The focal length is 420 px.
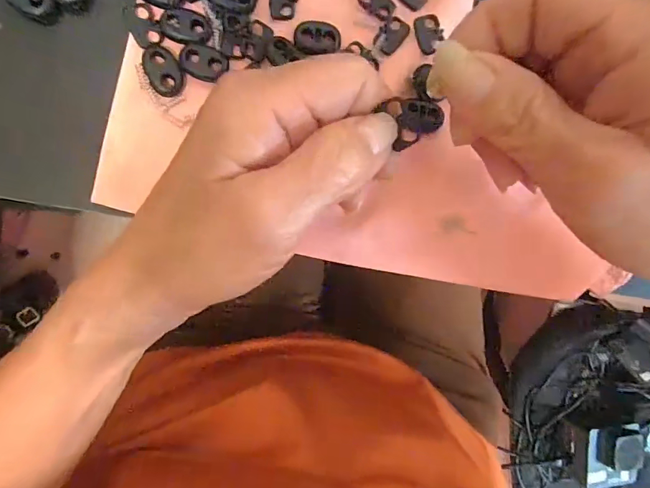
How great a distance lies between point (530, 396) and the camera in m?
0.53

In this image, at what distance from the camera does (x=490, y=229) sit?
0.21m

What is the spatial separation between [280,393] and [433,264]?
0.538 feet

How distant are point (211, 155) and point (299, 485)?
0.852 ft

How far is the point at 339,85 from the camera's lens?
0.432 ft

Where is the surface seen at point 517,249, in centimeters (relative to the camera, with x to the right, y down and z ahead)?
(9.6, 0.3, 21.5)

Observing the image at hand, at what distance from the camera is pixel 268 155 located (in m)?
0.13

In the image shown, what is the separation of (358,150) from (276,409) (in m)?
0.23

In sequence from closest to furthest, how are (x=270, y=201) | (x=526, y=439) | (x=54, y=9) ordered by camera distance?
(x=270, y=201)
(x=54, y=9)
(x=526, y=439)

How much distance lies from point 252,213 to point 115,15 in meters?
0.13

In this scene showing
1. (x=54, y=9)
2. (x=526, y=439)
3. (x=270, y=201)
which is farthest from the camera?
(x=526, y=439)

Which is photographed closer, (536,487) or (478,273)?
(478,273)

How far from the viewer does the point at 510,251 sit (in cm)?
21.6

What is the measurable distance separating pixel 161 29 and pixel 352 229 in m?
0.12

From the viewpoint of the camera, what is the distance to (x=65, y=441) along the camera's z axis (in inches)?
7.22

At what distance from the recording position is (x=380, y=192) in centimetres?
20.0

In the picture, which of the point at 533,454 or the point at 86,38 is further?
the point at 533,454

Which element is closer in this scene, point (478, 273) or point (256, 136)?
point (256, 136)

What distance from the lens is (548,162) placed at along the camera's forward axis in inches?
5.00

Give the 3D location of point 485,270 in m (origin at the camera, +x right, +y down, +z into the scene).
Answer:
(0.081, 0.013, 0.216)

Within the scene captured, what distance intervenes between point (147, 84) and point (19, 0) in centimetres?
6.1

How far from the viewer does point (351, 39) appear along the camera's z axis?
19.5 cm

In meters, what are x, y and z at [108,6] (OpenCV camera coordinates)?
(-0.095, -0.104, 0.179)
